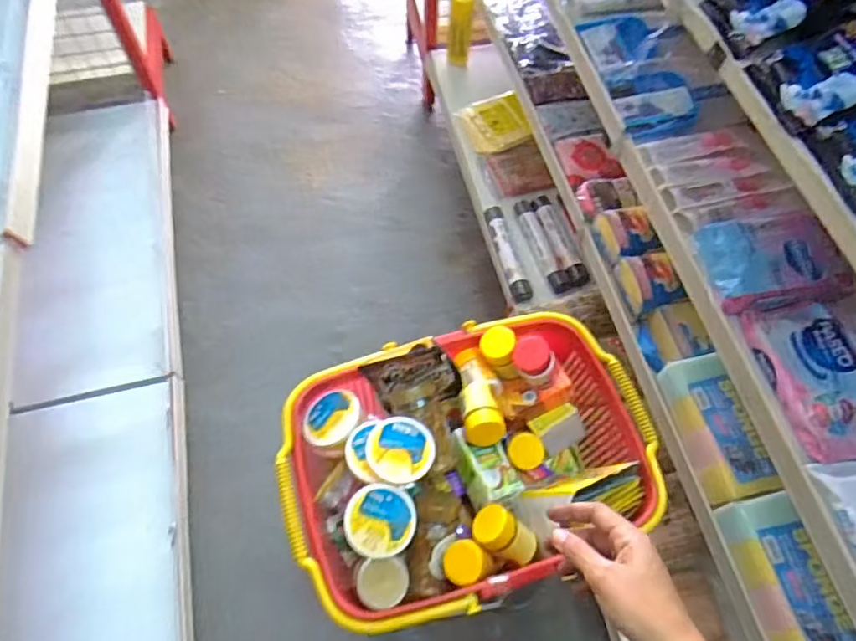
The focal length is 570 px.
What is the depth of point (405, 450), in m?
0.604
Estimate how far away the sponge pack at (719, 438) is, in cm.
82.9
